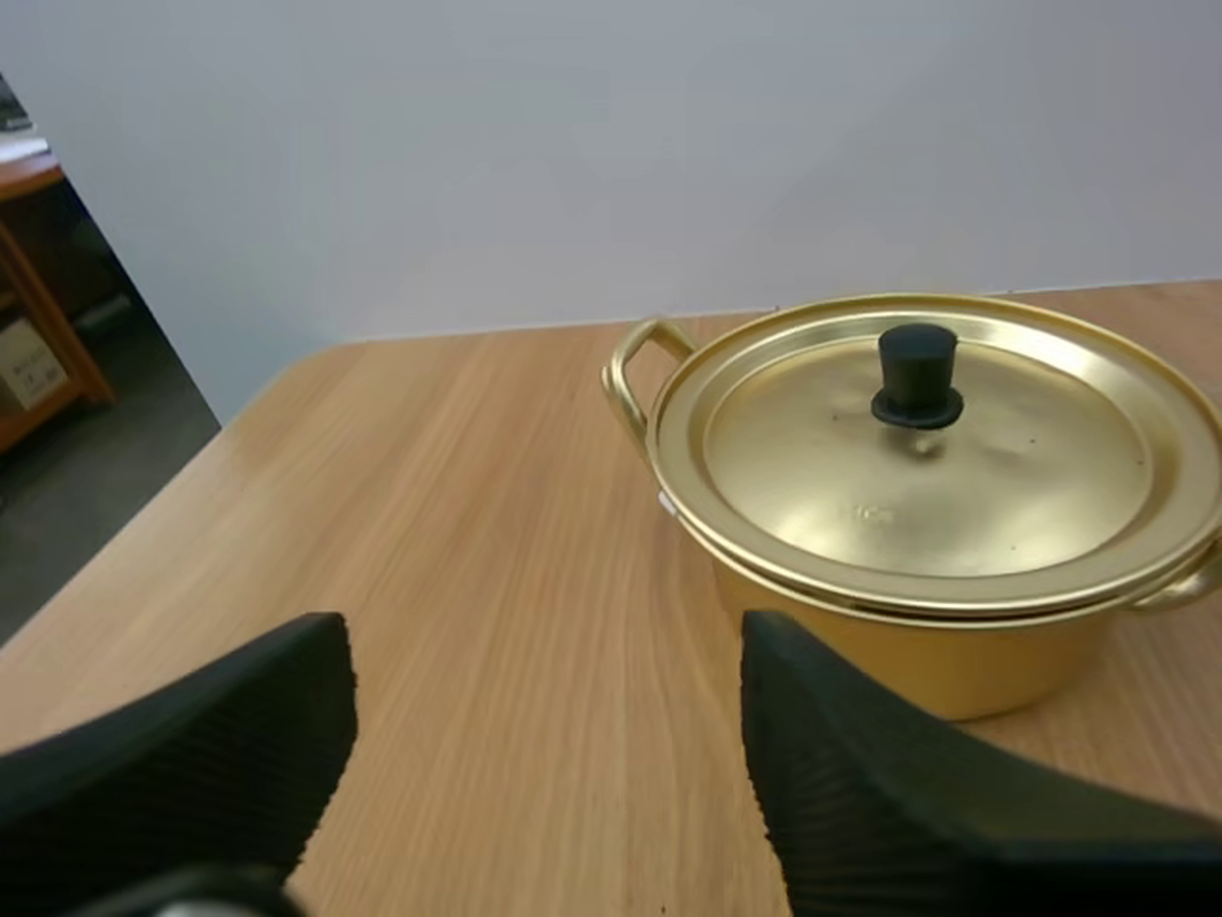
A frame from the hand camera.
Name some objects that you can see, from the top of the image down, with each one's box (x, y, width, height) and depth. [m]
- gold pot lid: [647, 294, 575, 323], 0.219 m
- cardboard box: [0, 319, 67, 94], 2.500 m
- wooden shelf: [0, 378, 84, 75], 2.419 m

